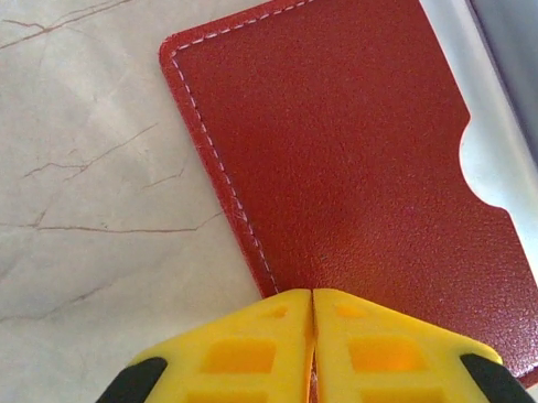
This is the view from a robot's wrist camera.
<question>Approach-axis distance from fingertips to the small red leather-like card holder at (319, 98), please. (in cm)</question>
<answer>2.5 cm or so.</answer>
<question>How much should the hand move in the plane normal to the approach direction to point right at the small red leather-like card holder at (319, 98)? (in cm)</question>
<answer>Shift 0.2 cm to the right and 4.0 cm up.</answer>
